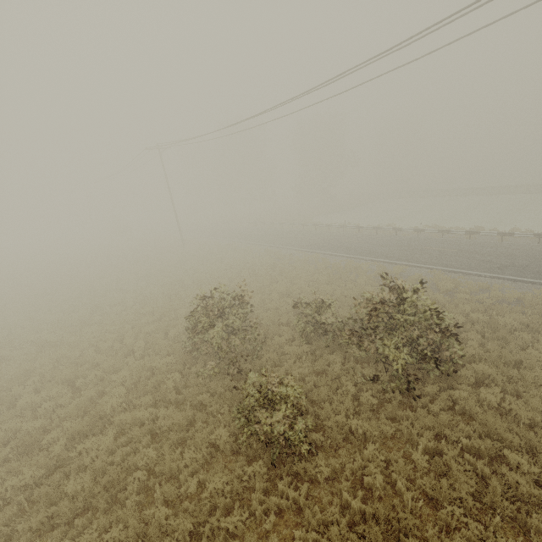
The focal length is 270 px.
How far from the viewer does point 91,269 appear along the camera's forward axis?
29375 mm

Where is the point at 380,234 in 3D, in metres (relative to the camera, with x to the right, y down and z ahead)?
(11.36, -3.81, 28.06)

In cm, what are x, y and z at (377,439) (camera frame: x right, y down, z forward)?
(280, 443, 714)

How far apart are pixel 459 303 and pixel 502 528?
374 inches

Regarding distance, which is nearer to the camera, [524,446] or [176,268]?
[524,446]

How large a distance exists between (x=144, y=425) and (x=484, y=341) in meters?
12.6

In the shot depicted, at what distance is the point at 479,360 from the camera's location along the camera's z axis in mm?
9648

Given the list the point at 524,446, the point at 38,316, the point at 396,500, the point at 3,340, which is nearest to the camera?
the point at 396,500

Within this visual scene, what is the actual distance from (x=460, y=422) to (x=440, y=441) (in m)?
1.06

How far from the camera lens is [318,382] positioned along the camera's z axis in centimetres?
880

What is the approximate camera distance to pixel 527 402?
7684 mm

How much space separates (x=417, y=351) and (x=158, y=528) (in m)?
7.78

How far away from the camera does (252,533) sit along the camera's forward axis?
5.70m

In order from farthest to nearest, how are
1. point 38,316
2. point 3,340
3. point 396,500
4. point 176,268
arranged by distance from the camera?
point 176,268
point 38,316
point 3,340
point 396,500

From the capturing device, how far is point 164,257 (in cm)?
2970

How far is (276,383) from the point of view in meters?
6.83

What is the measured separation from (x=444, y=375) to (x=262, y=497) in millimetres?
6427

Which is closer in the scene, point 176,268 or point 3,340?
point 3,340

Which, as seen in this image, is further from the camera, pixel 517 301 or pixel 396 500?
pixel 517 301

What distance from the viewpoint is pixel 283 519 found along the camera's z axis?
19.6 feet

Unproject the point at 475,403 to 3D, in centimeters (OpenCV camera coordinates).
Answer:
(578, 374, 766)
